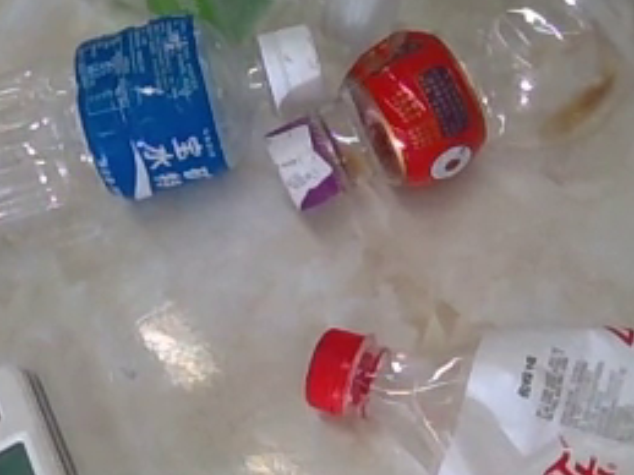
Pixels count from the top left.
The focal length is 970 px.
Input: Please compute the straight-line distance between point (598, 121) and the blue-labelled bottle @ (84, 135).
Output: 194 mm
Input: Camera distance of the blue-labelled bottle @ (84, 135)?
Output: 351 mm
Input: Distance of point (287, 172) from the lens?
Output: 347 mm
Input: Find the distance between point (598, 121) and the camera.
Output: 374 mm
Input: Find the depth of point (410, 463).
Output: 331 mm
Input: How far back from the lens is point (179, 302)?
Output: 373 mm
Input: What depth would a depth sensor at the camera report for point (145, 392)?
Output: 358 mm
Input: depth from camera for point (255, 344)
Output: 360 mm
